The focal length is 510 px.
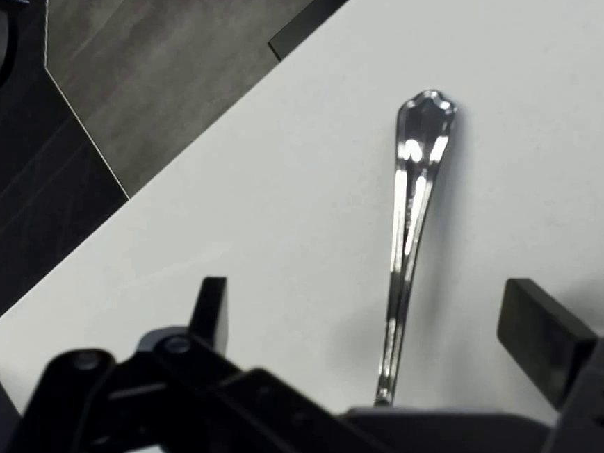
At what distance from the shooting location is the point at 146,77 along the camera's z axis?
1.269 meters

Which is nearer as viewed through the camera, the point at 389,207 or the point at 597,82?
the point at 597,82

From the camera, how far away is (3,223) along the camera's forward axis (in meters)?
1.553

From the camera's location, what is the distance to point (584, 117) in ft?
0.573

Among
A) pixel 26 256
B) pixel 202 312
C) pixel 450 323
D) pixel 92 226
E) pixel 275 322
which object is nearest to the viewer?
pixel 202 312

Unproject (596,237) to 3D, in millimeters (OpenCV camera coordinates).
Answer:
(98, 4, 179)

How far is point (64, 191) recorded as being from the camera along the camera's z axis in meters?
1.436

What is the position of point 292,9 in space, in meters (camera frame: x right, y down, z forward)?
(-0.021, -0.467, 1.109)

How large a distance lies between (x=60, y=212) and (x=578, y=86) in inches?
59.63

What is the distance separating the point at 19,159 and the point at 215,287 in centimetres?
158.2

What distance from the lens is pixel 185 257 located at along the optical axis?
23.7 centimetres

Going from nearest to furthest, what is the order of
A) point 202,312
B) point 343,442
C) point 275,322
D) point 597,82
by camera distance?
1. point 343,442
2. point 202,312
3. point 597,82
4. point 275,322

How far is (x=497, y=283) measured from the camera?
0.192 m

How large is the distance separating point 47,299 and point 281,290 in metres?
0.143

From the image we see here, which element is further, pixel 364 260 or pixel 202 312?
pixel 364 260

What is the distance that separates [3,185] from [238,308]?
1.579 metres

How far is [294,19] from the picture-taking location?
3.403 feet

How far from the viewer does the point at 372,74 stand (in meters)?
0.195

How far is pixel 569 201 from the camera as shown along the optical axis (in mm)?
180

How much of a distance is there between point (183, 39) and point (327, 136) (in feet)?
3.703

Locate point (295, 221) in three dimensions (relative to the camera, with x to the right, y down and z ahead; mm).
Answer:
(-3, -2, 215)

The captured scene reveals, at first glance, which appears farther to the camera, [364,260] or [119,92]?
[119,92]
